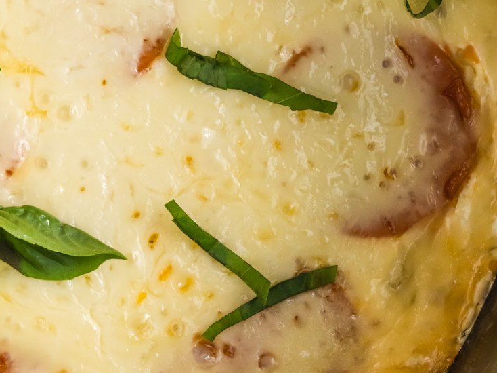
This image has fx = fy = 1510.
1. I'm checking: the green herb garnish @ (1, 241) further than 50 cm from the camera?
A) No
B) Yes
A
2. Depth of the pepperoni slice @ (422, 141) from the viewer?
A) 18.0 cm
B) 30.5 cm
B
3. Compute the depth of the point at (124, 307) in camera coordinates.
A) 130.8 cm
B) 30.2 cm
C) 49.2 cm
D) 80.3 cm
B
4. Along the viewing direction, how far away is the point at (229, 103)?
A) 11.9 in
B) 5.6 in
A
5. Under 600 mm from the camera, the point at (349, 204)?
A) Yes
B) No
A
